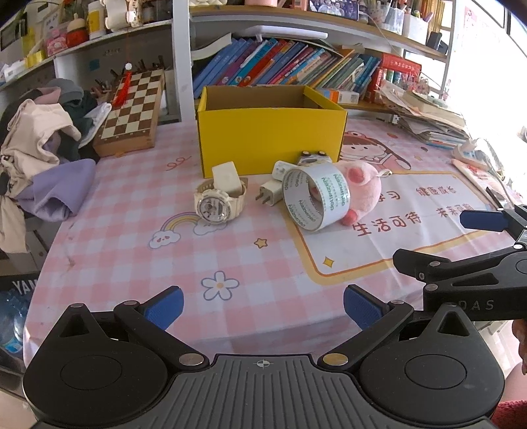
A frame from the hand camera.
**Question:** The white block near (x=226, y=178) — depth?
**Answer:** approx. 31.1 cm

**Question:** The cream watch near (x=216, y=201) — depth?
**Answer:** approx. 30.0 cm

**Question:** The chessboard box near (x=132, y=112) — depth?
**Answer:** approx. 47.6 cm

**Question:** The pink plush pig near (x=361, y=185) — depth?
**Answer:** approx. 29.8 cm

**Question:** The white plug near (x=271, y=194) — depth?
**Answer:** approx. 34.1 cm

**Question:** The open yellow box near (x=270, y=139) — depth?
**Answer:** approx. 37.1 cm

